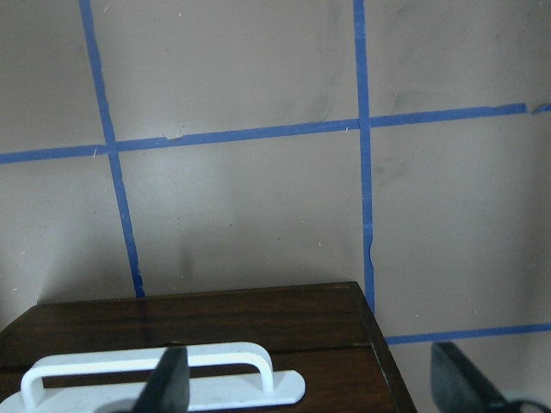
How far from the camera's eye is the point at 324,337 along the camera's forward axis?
320mm

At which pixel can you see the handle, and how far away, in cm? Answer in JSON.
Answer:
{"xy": [225, 354], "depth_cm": 25.7}

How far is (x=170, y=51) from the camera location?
36.4cm

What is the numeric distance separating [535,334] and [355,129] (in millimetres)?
307

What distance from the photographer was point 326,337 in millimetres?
320

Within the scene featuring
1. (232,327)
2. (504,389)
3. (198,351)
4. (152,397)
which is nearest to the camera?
(152,397)

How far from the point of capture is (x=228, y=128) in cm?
38.2

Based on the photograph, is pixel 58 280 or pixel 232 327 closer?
pixel 232 327

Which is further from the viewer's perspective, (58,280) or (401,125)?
(58,280)

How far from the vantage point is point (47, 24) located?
1.173 ft

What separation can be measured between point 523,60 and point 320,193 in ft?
0.729

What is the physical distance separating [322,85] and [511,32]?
0.176 metres

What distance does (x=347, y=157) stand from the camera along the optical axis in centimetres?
39.0

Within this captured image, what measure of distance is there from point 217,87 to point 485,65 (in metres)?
0.248

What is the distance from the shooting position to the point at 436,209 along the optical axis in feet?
1.324

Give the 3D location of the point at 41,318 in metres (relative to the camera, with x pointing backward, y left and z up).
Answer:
(-0.391, 0.231, -0.109)

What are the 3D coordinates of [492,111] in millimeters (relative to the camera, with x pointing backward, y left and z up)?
(-378, -205, 92)

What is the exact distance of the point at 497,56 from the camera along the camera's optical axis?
0.365 meters
